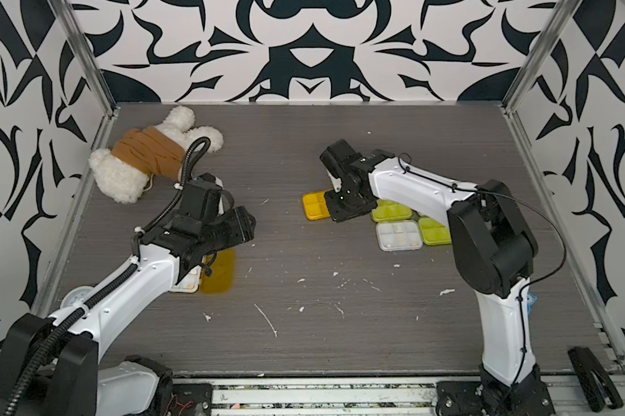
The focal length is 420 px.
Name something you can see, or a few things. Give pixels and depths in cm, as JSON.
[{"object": "clear lid pillbox", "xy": [392, 236], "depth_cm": 96.1}]
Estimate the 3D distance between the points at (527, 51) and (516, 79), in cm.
9.4
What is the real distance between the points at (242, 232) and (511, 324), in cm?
44.4
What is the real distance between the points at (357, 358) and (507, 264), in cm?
39.5
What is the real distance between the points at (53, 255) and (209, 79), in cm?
59.1
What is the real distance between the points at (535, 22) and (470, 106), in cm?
27.8
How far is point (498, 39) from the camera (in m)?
1.120
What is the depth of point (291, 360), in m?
0.806
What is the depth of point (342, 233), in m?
0.977
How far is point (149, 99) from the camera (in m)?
1.262
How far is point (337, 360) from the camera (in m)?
0.807
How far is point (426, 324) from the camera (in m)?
0.853
